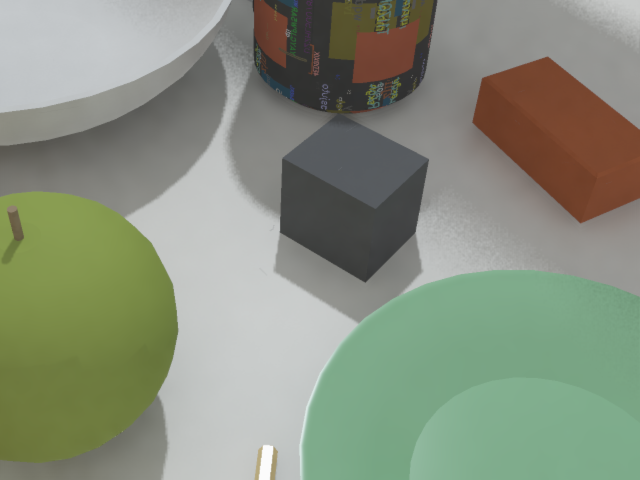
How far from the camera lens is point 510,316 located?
0.997 ft

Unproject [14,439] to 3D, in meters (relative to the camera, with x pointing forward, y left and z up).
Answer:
(0.235, 0.078, -0.051)

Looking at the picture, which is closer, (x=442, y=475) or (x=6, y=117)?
(x=442, y=475)

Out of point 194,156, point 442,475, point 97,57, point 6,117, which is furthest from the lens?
point 97,57

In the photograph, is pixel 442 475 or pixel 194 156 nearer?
pixel 442 475

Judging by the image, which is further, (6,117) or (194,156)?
(194,156)

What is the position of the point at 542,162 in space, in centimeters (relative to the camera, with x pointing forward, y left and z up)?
(36.3, -8.8, 3.1)

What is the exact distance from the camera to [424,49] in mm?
391

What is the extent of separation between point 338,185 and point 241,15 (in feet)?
0.56

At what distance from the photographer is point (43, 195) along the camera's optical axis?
0.26 metres

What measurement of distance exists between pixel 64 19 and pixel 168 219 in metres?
0.14

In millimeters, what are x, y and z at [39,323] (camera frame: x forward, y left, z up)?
(227, 69, -21)

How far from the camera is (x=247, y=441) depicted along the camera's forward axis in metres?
0.28

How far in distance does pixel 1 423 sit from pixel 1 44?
0.23m

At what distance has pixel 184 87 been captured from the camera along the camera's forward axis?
40.4 cm

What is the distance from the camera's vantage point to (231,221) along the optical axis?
34.7 centimetres

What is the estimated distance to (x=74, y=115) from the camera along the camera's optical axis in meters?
0.33

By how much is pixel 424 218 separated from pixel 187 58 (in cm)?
10.9

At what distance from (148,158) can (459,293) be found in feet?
0.47

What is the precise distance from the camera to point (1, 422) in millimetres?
231

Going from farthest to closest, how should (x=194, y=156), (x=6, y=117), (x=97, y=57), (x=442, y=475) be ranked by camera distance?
1. (x=97, y=57)
2. (x=194, y=156)
3. (x=6, y=117)
4. (x=442, y=475)

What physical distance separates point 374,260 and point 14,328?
13.9cm

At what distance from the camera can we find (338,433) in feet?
0.87
